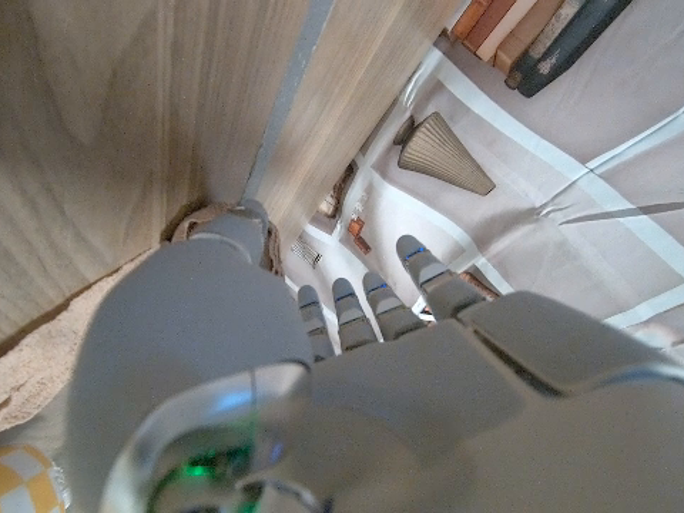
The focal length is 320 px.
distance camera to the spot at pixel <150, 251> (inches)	6.3
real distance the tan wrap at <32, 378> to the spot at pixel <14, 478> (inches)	2.6
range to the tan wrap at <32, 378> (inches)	5.2
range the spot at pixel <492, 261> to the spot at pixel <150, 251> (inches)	16.9
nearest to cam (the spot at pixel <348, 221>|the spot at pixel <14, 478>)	spot at pixel <14, 478>
